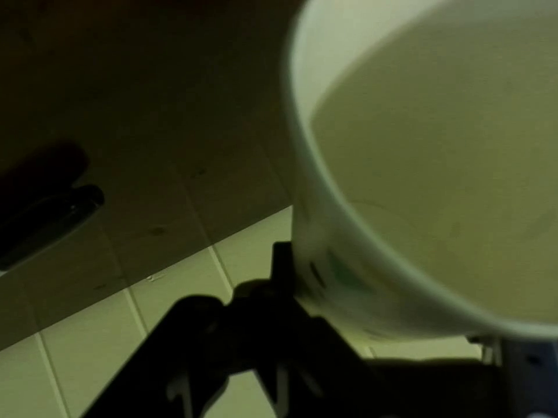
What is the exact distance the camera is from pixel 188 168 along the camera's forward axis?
0.233m

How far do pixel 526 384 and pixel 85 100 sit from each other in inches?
5.99

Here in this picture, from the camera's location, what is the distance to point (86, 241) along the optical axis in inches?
10.17

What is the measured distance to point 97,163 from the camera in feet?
0.622

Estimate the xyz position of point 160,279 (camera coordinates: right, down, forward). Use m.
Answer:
(-0.105, 0.063, 0.382)

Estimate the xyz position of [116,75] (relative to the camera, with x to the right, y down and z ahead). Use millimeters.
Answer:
(-55, -46, 147)

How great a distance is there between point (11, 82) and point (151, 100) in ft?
0.158

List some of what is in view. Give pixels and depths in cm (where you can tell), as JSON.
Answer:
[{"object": "black cap", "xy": [44, 226], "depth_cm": 18.1}, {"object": "cup", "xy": [475, 162]}]

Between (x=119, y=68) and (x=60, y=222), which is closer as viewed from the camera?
(x=119, y=68)

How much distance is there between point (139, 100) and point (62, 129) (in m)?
0.029

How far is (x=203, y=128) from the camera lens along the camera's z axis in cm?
20.4

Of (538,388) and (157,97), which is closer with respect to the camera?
(538,388)

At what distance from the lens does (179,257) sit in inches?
14.63

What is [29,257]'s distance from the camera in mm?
189

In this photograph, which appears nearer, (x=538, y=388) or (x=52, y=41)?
(x=538, y=388)

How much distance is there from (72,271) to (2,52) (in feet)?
0.664

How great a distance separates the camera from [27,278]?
10.59 inches

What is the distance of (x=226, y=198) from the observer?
11.85 inches
